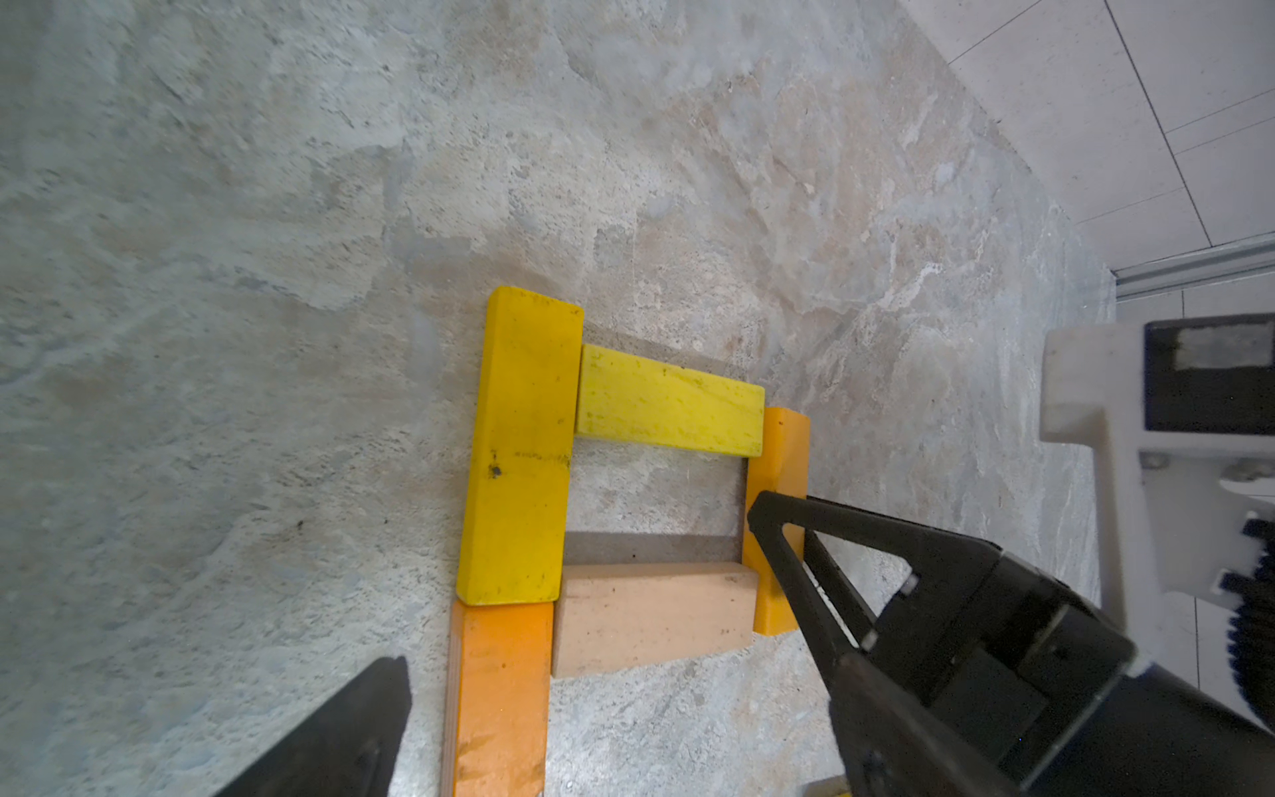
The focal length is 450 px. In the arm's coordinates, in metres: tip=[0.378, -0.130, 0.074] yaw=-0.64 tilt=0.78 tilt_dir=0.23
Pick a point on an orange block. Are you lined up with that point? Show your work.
Orange block: at (502, 637)
Going straight down, the gripper lands at: (534, 611)
Offset right in the picture ≈ -0.009 m
Offset up in the picture ≈ -0.006 m
Picture right, in the arm's axes = (cos(yaw), sin(yaw)) = (cos(-0.64), sin(-0.64)) = (0.802, -0.597)
Picture up, in the arm's axes = (-sin(yaw), cos(yaw)) = (0.597, 0.802)
Move = offset right × picture right + offset up × picture up = -0.009 × (0.802, -0.597) + (-0.006) × (0.597, 0.802) = (-0.011, 0.001) m
Target = tip + move = (0.378, -0.130) + (-0.011, 0.001) = (0.367, -0.129) m
Length of the move = √((-0.011)² + 0.001²) = 0.011 m
Lined up (within 0.02 m)? 0.011 < 0.02, so yes
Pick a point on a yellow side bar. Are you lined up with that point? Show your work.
Yellow side bar: at (653, 402)
Going straight down, the gripper lands at: (534, 611)
Offset right in the picture ≈ 0.041 m
Offset up in the picture ≈ 0.062 m
Picture right, in the arm's axes = (cos(yaw), sin(yaw)) = (cos(-0.64), sin(-0.64)) = (0.802, -0.597)
Picture up, in the arm's axes = (-sin(yaw), cos(yaw)) = (0.597, 0.802)
Move = offset right × picture right + offset up × picture up = 0.041 × (0.802, -0.597) + 0.062 × (0.597, 0.802) = (0.070, 0.025) m
Target = tip + move = (0.378, -0.130) + (0.070, 0.025) = (0.448, -0.105) m
Length of the move = √(0.070² + 0.025²) = 0.074 m
Lined up (within 0.02 m)? 0.074 ≥ 0.02, so no
